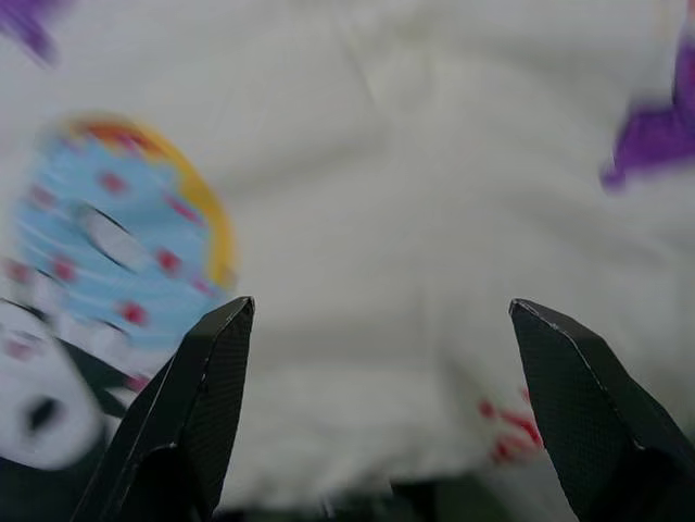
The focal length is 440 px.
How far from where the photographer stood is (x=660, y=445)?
64 mm

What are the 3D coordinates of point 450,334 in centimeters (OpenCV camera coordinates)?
(4.8, 3.7, 20.4)

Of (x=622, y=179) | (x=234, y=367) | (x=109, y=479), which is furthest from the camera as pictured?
(x=622, y=179)

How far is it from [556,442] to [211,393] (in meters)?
0.068

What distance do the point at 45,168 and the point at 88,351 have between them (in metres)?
0.093

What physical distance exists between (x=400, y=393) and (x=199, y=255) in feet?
0.387

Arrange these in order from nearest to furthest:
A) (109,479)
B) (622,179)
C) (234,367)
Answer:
(109,479)
(234,367)
(622,179)

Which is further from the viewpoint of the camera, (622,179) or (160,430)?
(622,179)

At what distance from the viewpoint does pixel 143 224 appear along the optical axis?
0.216m

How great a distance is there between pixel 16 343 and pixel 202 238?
0.103 metres

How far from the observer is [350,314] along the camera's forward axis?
0.662 ft

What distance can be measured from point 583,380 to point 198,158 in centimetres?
18.9

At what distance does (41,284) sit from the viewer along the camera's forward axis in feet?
0.707

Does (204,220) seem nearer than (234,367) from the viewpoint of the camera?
No

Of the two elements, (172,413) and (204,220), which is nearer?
(172,413)

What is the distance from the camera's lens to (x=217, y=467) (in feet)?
0.255

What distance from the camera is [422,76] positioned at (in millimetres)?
206

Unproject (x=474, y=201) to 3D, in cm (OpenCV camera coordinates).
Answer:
(5.8, -2.4, 20.0)

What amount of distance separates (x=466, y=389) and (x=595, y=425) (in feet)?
0.459

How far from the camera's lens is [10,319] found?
21.5 centimetres

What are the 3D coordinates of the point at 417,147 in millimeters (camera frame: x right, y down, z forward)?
(33, -50, 204)

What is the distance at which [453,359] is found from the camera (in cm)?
20.6

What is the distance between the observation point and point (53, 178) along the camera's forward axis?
0.215 meters
